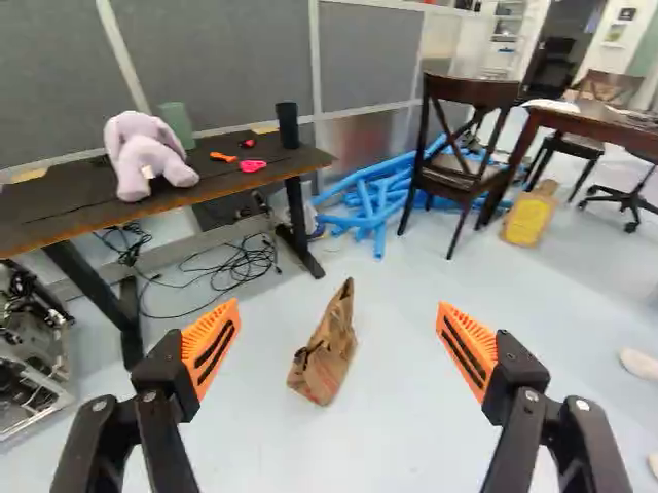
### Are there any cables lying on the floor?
Yes, black cables.

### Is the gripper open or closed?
The gripper is open.

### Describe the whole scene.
The view shows a room with a pale floor, grey wall panels and a dark-topped table holding a plush toy and a few small items. A brown paper bag stands on the floor, with a pile of blue tubes and some tangled cables further back. Dark wooden chairs and another table are on the right, and two orange-tipped gripper fingers are in the foreground.

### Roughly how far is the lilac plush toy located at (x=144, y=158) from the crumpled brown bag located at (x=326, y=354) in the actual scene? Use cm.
distance from the lilac plush toy located at (x=144, y=158) to the crumpled brown bag located at (x=326, y=354) is roughly 81.4 centimetres

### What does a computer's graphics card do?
It processes and produces the images shown on the screen.

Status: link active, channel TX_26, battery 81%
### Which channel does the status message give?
TX_26

